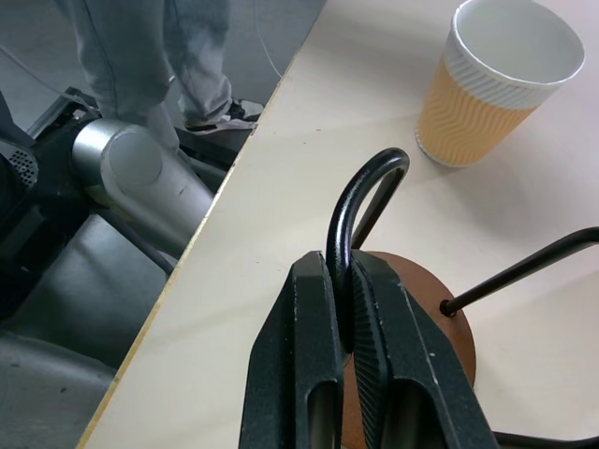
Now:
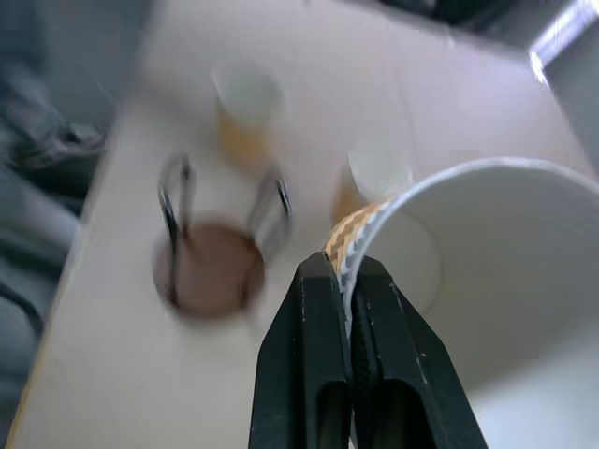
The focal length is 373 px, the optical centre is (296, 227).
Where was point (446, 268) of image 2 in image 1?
out of view
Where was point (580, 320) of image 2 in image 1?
out of view
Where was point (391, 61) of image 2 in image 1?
out of view
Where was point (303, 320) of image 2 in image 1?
on the gripper
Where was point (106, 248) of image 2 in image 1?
[230, 278]
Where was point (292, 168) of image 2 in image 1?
[543, 202]
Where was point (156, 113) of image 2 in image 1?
[341, 85]
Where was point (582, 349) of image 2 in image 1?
out of view
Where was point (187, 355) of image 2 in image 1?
out of view
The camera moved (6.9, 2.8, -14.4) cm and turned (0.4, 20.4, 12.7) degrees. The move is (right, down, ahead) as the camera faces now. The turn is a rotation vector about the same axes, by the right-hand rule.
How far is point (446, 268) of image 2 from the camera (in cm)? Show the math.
In image 1: out of view, so can't triangulate
Depth by eye ≈ 14.1 cm
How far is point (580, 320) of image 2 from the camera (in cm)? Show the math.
In image 1: out of view, so can't triangulate
Depth by eye ≈ 10.7 cm
